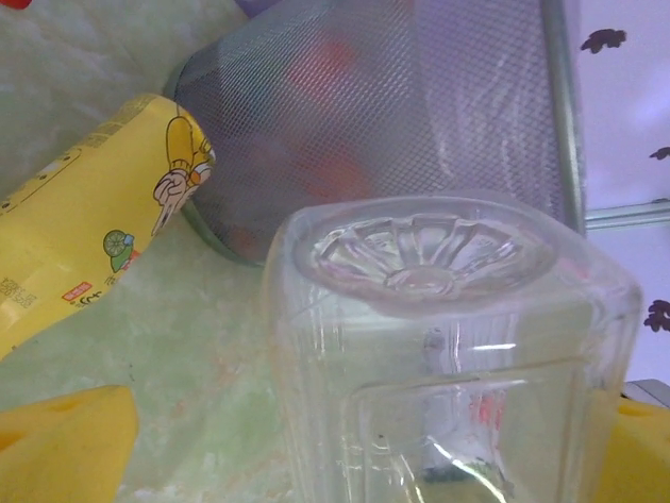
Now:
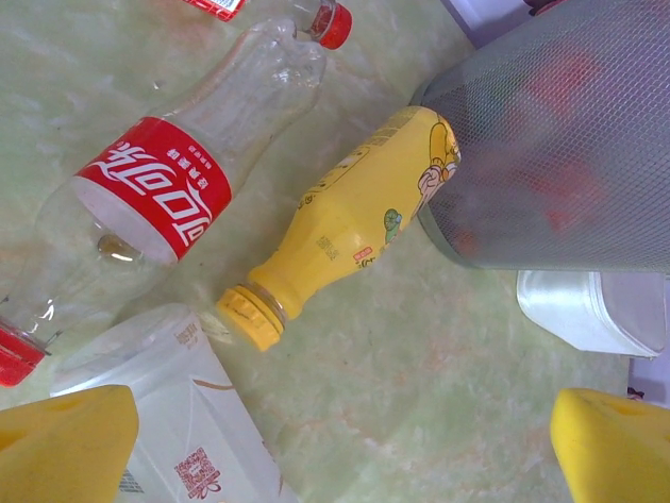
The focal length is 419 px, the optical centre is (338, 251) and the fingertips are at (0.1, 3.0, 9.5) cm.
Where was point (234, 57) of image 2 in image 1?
out of view
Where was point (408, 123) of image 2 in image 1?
[137, 117]
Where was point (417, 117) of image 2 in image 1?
[149, 109]
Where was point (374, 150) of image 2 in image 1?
[87, 154]
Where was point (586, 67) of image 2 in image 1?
[345, 53]
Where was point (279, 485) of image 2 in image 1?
out of view
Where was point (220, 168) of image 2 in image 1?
out of view
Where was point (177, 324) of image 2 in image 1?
out of view
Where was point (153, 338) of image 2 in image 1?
out of view
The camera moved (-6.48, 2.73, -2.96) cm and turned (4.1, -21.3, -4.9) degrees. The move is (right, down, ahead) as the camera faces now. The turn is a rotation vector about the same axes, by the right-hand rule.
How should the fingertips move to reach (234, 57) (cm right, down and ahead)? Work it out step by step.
In image 1: out of view, so can't triangulate
Depth by eye ≈ 24.3 cm
Right of the camera = (x − centre x) × depth ÷ focal length = (234 − 338) × 24.3 ÷ 419 = -6.0 cm
Down from the camera = (y − centre y) × depth ÷ focal length = (57 − 251) × 24.3 ÷ 419 = -11.3 cm
From the fingertips = (right, down, depth) − fingertips = (-6.0, -11.3, 24.3) − (0.1, 3.0, 9.5) = (-6.1, -14.3, 14.8) cm
Between the fingers? no
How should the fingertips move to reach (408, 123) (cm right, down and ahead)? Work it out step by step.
In image 1: (137, 117)
Lens distortion: small
Corrected for the turn = (137, 117) rotated by (-4.1, 21.3, 4.9) degrees = (317, 152)
Disparity in x = 317 − 408 = -91 px
Pixels from centre = 317 − 338 = -21 px
Depth = (focal length × move right − pixels from centre × move ahead) ÷ disparity = (419 × (-6.48) − (-21) × (-2.96)) ÷ (-91) = (-2715.12 − 62.16) ÷ (-91) = -2777.28 ÷ (-91) = 30.5 cm
Right of the camera = (x − centre x) × depth ÷ focal length = (408 − 338) × 30.5 ÷ 419 = 5.1 cm
Down from the camera = (y − centre y) × depth ÷ focal length = (123 − 251) × 30.5 ÷ 419 = -9.3 cm
From the fingertips = (right, down, depth) − fingertips = (5.1, -9.3, 30.5) − (0.1, 3.0, 9.5) = (5.0, -12.3, 21.0) cm
Between the fingers? no
